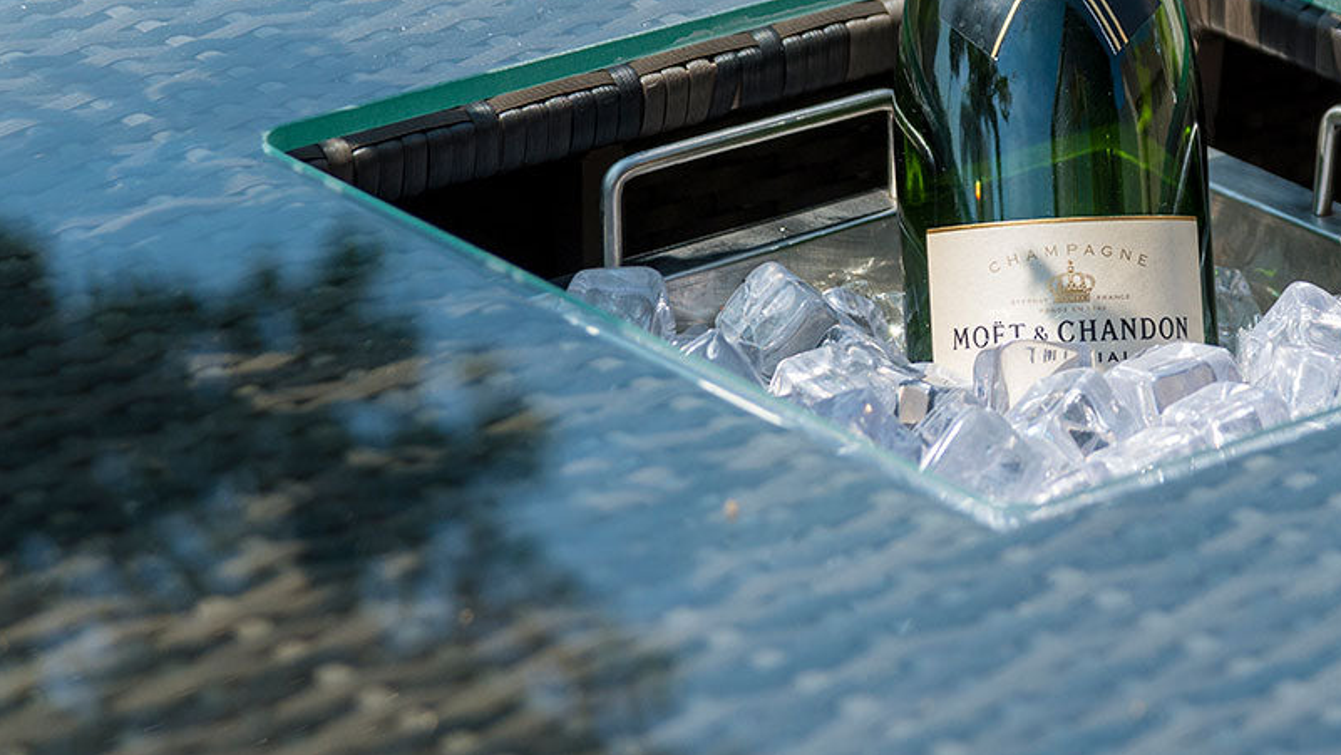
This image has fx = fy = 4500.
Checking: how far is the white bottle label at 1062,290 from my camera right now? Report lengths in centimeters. 126.6cm
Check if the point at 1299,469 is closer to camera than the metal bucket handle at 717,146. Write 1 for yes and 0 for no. 1
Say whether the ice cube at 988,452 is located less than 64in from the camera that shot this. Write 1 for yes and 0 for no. 1
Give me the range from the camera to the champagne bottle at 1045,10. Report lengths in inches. 51.7in
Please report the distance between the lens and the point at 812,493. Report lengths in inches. 44.9in
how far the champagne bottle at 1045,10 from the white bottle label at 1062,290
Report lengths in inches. 3.6in
